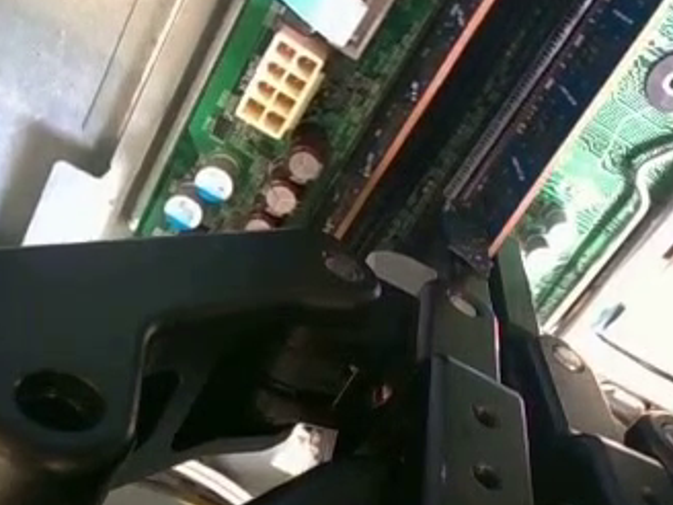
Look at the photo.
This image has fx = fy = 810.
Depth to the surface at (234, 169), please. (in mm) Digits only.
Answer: 174
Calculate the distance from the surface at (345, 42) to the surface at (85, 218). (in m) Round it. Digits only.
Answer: 0.09
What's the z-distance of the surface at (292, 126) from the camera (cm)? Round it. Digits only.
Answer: 16
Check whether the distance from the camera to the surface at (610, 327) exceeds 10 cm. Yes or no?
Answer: yes
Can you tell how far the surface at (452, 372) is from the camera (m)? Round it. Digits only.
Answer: 0.10
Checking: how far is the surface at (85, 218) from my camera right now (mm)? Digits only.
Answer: 196
